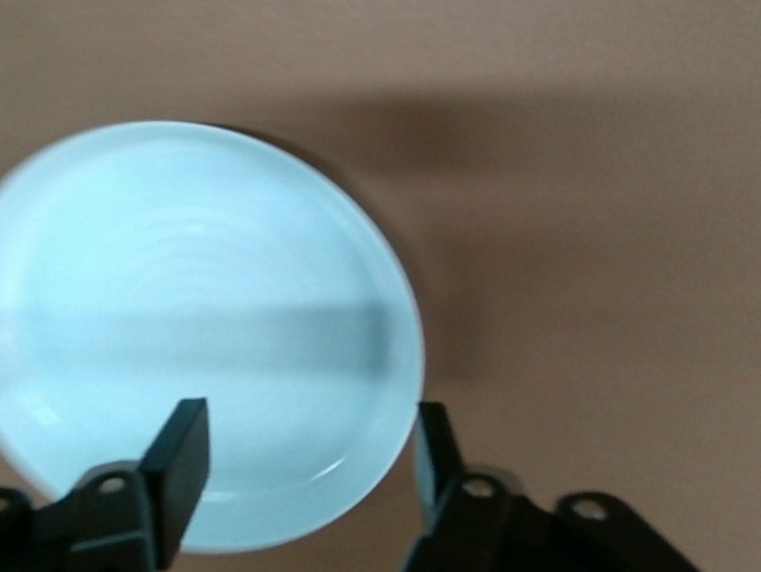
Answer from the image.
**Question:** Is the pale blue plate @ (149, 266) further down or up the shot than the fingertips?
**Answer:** up

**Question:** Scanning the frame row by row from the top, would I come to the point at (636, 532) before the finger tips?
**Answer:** no

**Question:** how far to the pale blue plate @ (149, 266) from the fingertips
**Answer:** 11.2 cm

